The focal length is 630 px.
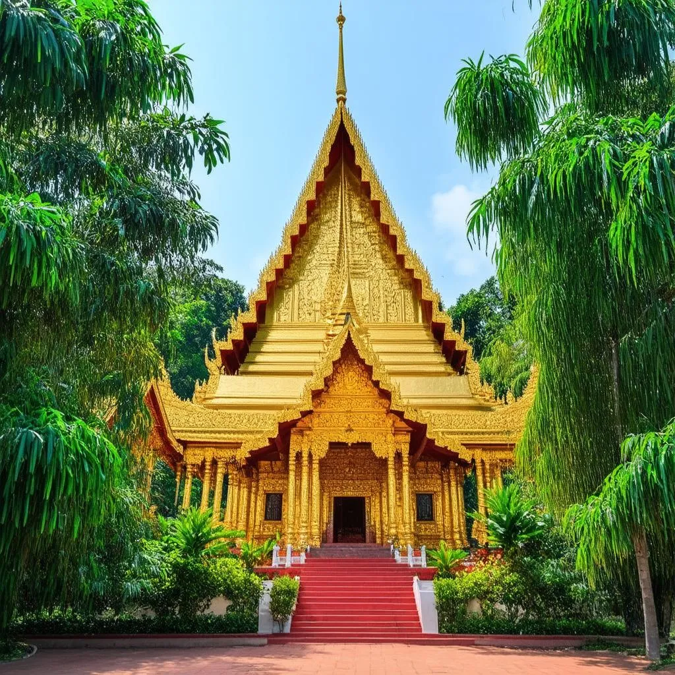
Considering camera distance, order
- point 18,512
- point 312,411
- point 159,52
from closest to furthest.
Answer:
point 18,512 → point 159,52 → point 312,411

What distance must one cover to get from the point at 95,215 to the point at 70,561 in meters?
3.68

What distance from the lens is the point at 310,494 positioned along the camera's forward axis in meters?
12.0

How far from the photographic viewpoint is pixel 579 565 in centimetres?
552

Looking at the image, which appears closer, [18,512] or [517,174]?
[18,512]

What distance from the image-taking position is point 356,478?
13.7 m

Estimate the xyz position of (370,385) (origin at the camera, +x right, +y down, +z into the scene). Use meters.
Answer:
(0.66, 0.97, 12.50)

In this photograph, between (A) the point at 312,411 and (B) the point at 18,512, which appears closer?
(B) the point at 18,512

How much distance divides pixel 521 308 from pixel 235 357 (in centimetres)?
1076

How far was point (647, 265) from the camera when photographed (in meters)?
5.23

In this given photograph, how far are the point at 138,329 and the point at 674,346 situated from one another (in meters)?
5.73

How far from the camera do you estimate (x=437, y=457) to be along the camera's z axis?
13781 mm

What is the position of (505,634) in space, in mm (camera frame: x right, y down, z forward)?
(2161, 3825, 8062)

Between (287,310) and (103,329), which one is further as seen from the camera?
(287,310)

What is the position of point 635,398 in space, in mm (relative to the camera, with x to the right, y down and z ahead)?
(3020, 619, 6352)

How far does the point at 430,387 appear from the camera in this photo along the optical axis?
1468 cm

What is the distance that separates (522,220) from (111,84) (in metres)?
4.07

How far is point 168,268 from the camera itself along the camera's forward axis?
7832mm

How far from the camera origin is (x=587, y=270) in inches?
250

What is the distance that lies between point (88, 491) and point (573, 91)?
19.7 feet

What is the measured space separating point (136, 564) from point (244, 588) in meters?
1.58

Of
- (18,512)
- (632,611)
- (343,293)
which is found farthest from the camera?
(343,293)

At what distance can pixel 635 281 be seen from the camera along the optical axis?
209 inches
